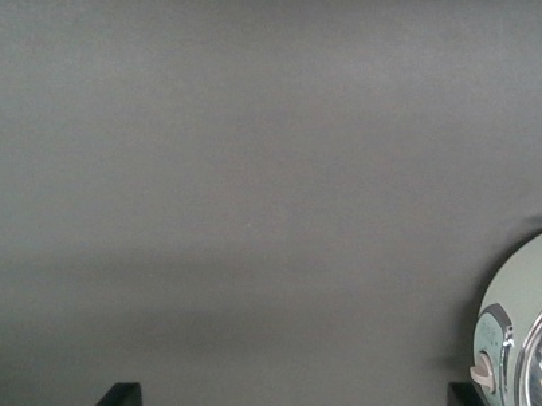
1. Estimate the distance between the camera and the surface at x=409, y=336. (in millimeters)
around 569mm
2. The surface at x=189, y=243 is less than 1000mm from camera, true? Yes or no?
yes
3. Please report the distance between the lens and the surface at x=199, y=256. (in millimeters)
around 577mm
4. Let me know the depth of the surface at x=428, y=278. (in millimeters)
around 556mm
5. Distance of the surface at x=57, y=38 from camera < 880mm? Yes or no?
yes
